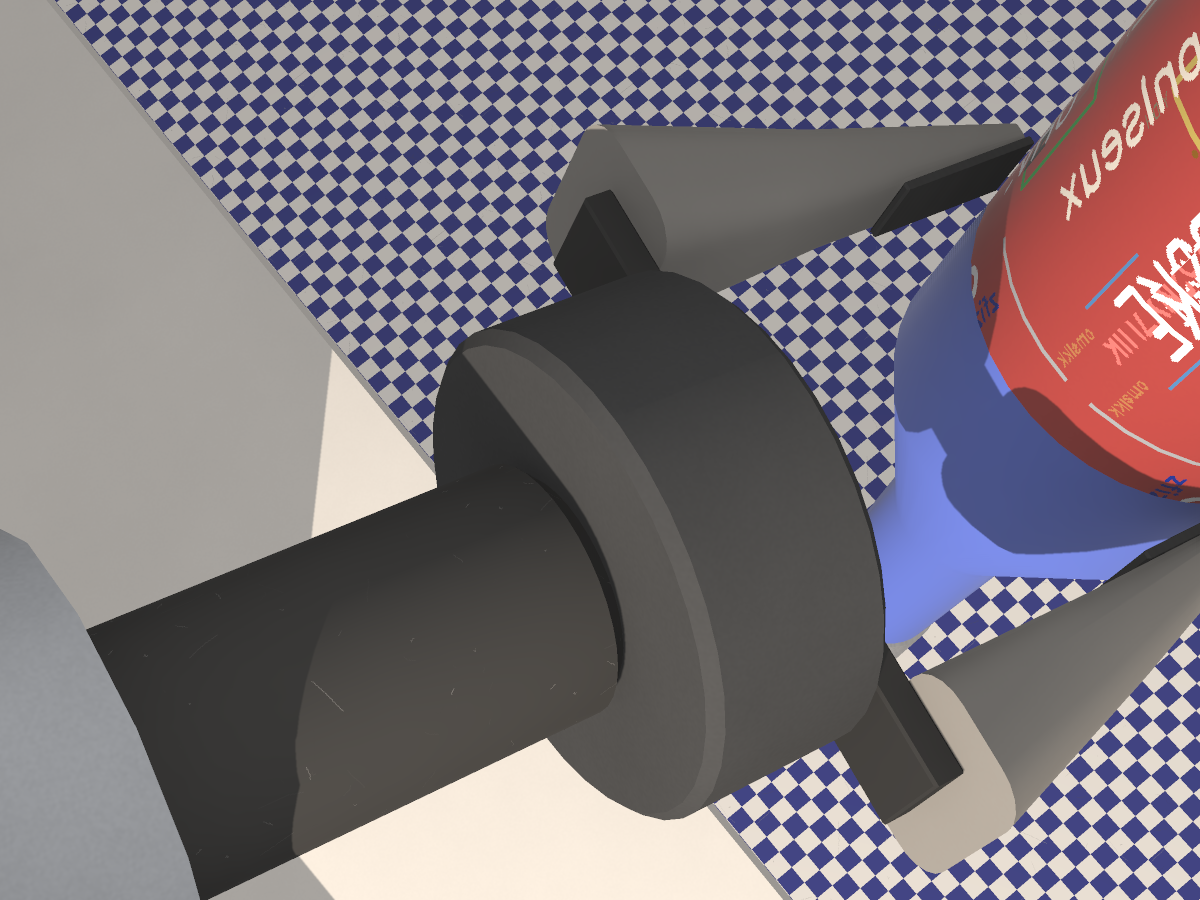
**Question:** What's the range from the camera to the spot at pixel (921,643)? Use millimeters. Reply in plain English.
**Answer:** The spot at pixel (921,643) sits 1371 millimeters from the camera.

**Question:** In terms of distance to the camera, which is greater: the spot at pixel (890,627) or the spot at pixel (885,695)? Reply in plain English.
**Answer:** As for the spot at pixel (890,627) and the spot at pixel (885,695), the farther away is the spot at pixel (890,627).

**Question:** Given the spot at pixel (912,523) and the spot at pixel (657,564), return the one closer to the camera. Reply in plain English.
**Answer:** Looking at the spot at pixel (912,523) and the spot at pixel (657,564), the camera sits closer to the spot at pixel (657,564).

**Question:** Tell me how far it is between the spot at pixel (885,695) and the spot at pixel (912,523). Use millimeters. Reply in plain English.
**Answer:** The distance of the spot at pixel (885,695) from the spot at pixel (912,523) is about 121 millimeters.

